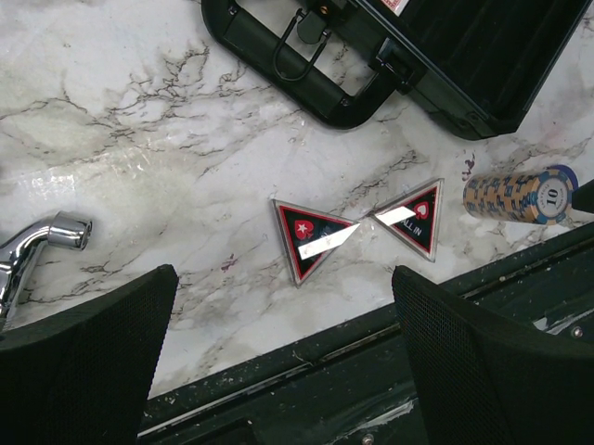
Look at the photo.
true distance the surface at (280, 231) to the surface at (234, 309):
67 mm
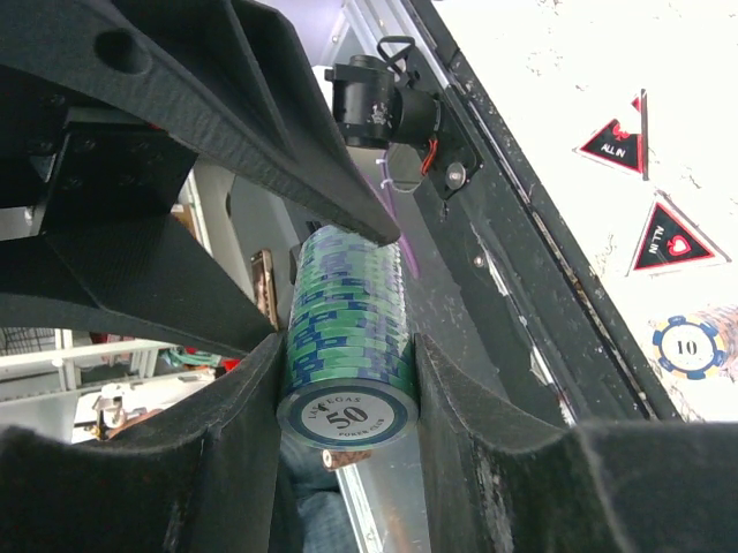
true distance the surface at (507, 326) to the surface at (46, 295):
419 mm
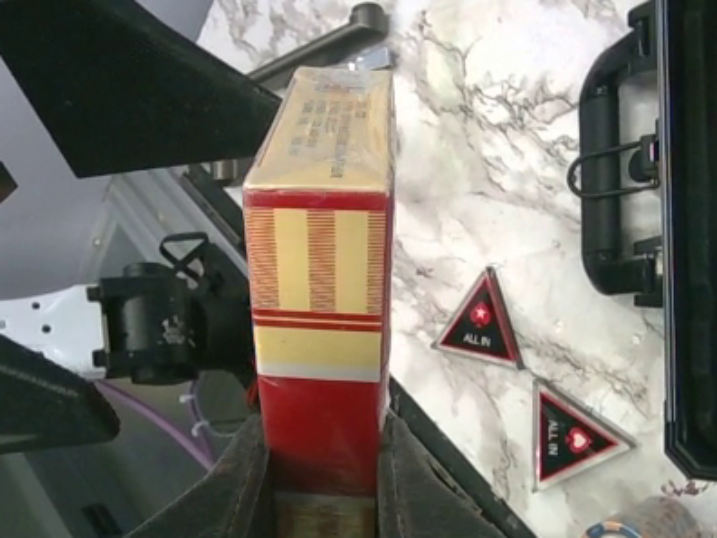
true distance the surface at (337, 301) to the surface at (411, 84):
448 mm
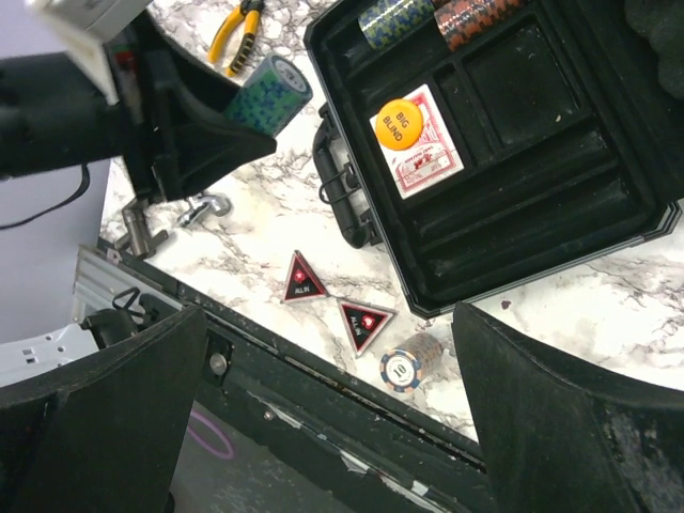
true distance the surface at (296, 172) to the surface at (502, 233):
250 mm
